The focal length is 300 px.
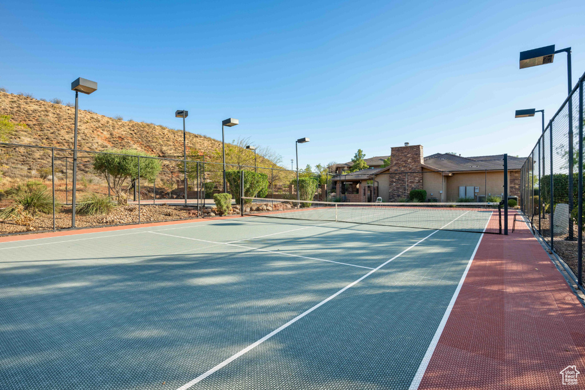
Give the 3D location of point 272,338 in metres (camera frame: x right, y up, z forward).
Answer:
(-0.20, -1.44, 3.02)

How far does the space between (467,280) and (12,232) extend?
13438 mm

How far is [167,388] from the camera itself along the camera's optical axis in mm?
2229

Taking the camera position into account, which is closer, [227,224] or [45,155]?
[227,224]

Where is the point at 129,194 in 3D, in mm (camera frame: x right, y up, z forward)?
(-16936, 60, 31328)

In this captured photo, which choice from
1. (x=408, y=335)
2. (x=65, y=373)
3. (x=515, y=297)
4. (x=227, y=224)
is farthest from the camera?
(x=227, y=224)

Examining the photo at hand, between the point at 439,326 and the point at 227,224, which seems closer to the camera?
the point at 439,326

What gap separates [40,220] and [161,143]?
42990mm

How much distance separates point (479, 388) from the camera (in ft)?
7.43

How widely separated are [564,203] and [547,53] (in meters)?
3.87

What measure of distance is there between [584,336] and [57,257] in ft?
29.9

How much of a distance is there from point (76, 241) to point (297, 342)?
28.9 ft

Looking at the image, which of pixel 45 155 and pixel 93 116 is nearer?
pixel 45 155

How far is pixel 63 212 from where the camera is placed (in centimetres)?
1491

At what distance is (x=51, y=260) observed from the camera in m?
6.50

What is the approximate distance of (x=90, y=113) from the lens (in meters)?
51.3

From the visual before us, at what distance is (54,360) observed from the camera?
263 cm

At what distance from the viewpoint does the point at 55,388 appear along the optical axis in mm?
2242

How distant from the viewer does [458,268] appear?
5.84m

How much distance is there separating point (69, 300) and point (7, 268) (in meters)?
3.04

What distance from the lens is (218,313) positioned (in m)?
3.66

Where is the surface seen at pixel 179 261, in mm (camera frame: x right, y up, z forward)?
(-2385, -1413, 6355)

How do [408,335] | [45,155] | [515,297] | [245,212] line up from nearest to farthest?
1. [408,335]
2. [515,297]
3. [245,212]
4. [45,155]
